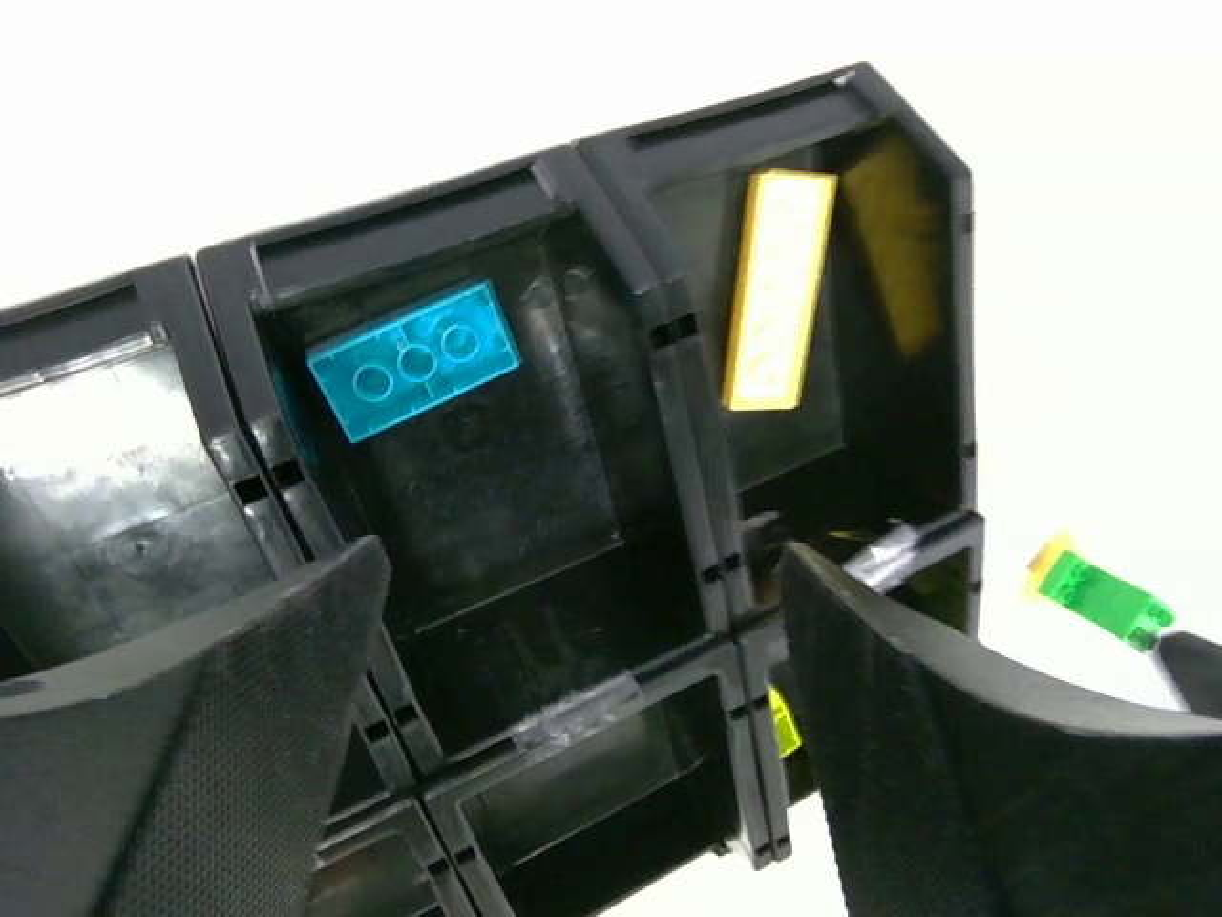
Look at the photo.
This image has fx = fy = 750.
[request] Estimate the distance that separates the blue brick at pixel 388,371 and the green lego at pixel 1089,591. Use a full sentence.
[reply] A straight line from the blue brick at pixel 388,371 to the green lego at pixel 1089,591 would be 16.4 inches long.
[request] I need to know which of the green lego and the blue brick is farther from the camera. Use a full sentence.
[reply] As for the green lego and the blue brick, the farther away is the green lego.
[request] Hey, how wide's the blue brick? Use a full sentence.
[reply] The real-world width of the blue brick is close to 1.3 inches.
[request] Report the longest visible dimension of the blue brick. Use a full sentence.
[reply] Physically, the blue brick is about 2.5 inches in length.
